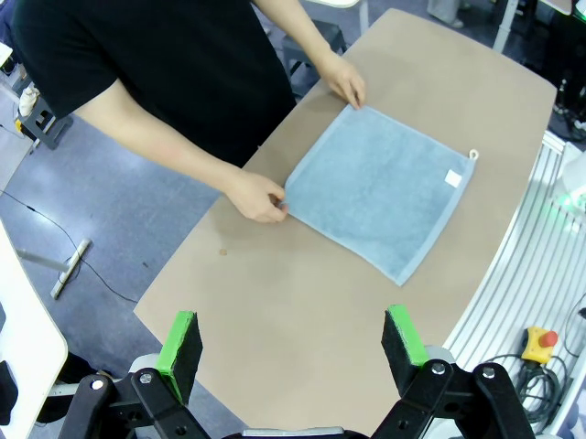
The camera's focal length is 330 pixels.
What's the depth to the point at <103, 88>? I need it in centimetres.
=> 47.6 centimetres.
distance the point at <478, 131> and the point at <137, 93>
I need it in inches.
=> 30.8 inches.
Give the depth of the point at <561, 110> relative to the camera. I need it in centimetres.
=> 157.8 centimetres.
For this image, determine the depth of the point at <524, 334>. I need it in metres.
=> 0.660 metres.
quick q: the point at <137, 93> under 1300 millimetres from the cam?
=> Yes.
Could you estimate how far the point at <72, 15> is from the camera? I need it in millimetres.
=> 368 millimetres.
